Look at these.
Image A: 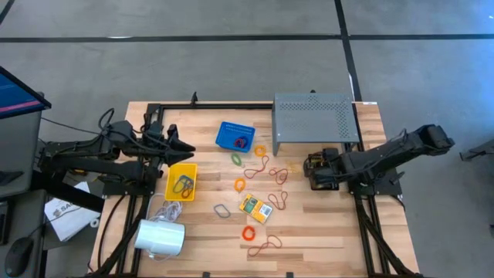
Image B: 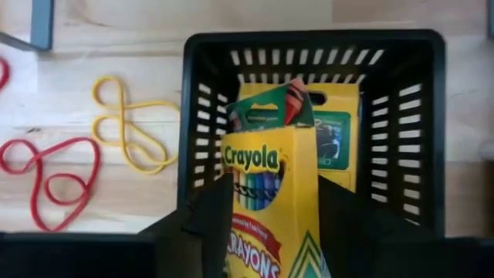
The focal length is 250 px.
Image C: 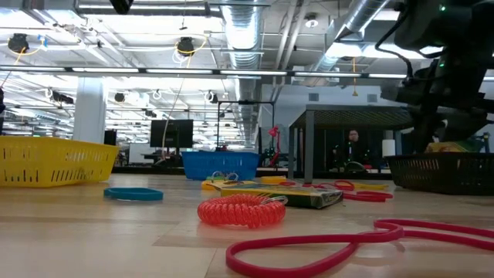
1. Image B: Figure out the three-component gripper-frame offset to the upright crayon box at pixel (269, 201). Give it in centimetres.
left by 0.1 / down by 0.8 / back by 0.3
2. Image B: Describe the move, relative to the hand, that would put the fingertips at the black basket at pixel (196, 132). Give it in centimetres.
left by 3.5 / up by 1.6 / forward by 2.0
